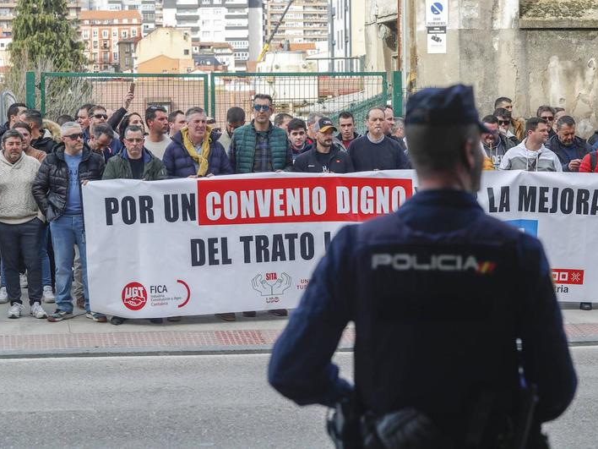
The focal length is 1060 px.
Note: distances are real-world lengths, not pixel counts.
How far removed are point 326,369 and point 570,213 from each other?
27.5 ft

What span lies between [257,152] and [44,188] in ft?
7.16

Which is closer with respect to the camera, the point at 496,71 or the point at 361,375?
the point at 361,375

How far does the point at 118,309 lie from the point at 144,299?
0.89 feet

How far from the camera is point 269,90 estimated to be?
15182 millimetres

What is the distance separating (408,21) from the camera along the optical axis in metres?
19.0

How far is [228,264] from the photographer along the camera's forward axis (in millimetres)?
10332

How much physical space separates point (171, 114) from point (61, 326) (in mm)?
4433

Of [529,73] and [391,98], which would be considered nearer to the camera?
[391,98]

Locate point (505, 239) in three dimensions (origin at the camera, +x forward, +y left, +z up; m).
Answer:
(2.76, -0.54, -0.04)

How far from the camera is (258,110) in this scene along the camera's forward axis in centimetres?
1078

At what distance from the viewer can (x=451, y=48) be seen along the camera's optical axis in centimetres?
1845

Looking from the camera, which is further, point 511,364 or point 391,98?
point 391,98

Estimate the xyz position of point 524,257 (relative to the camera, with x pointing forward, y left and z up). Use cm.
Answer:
(277, -59, -9)

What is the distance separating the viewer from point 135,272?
1019 centimetres

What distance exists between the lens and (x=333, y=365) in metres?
2.94

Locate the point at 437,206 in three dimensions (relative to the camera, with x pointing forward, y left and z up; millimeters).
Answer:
(2783, -366, 47)

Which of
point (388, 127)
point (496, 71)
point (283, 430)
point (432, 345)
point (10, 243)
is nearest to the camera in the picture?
point (432, 345)

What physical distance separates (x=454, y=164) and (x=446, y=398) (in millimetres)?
612

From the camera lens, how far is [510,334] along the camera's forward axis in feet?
9.13

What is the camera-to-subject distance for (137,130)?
10149mm

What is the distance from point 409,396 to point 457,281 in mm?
322

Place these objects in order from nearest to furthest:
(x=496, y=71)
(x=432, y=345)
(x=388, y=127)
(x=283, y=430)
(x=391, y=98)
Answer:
(x=432, y=345), (x=283, y=430), (x=388, y=127), (x=391, y=98), (x=496, y=71)
